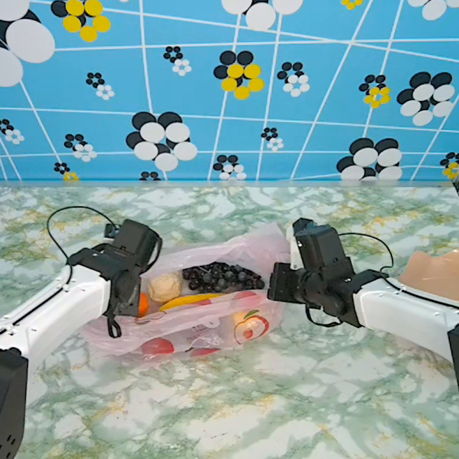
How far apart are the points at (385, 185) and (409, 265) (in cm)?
29.3
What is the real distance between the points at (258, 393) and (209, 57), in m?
0.645
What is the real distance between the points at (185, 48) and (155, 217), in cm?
37.0
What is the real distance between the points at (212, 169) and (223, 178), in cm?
3.6
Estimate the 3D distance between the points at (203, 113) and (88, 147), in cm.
28.1
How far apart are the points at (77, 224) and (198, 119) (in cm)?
35.7
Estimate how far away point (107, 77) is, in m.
1.054
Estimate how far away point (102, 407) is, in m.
0.893
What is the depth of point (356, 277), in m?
0.730
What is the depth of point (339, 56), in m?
1.017
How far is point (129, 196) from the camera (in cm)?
120.5
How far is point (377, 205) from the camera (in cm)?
118.4
